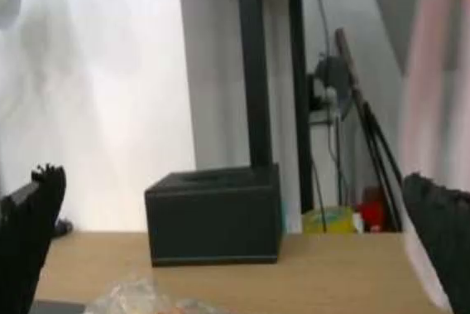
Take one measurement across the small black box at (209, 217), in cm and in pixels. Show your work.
True size ≈ 20.1 cm
Opposite edges: (147, 222), (280, 213)
Size in the image = √((280 - 147)² + (222 - 213)²) = 133 px
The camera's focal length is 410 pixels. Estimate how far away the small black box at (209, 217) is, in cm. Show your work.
Distance = focal length × true size / size in the image = 410 × 20.1 / 133 = 62.0 cm
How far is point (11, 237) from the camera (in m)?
0.091
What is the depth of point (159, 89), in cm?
77.0
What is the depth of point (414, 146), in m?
0.197
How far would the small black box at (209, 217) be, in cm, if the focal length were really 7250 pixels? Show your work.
Distance = focal length × true size / size in the image = 7250 × 20.1 / 133 = 1095.7 cm
